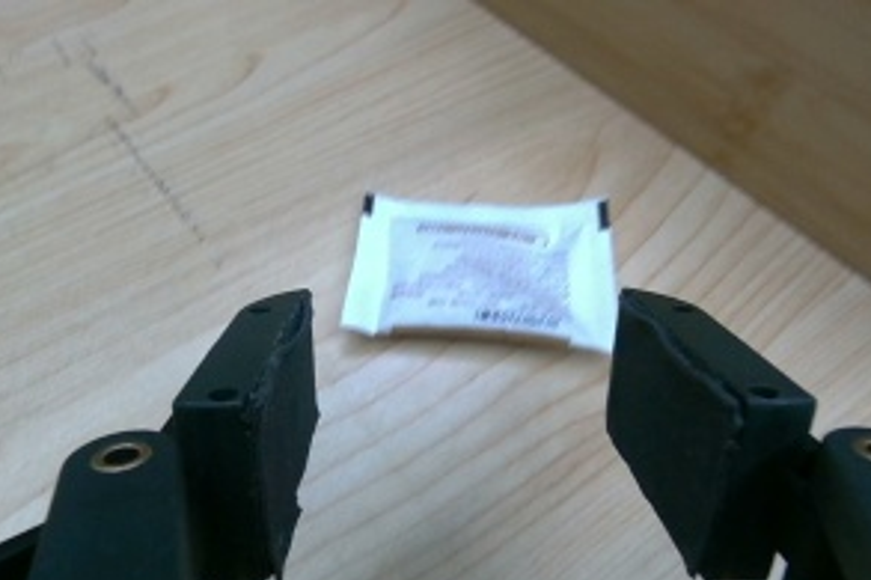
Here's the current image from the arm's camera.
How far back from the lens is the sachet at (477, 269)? ~163 millimeters
